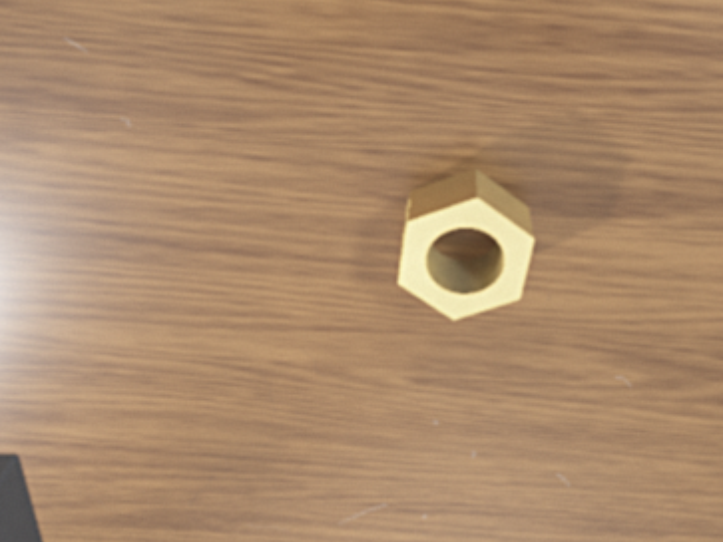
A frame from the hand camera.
Between the spot at (624,477) and the nut at pixel (469,275), the one closer to the camera is the nut at pixel (469,275).
The nut at pixel (469,275) lies at a distance from the spot at (624,477) of about ten centimetres.
The camera depth at the spot at (469,222) is twenty centimetres.
The distance between the camera and the spot at (379,198) comes out to twenty-two centimetres.
The actual distance between the spot at (379,198) and the spot at (469,222) is close to three centimetres.
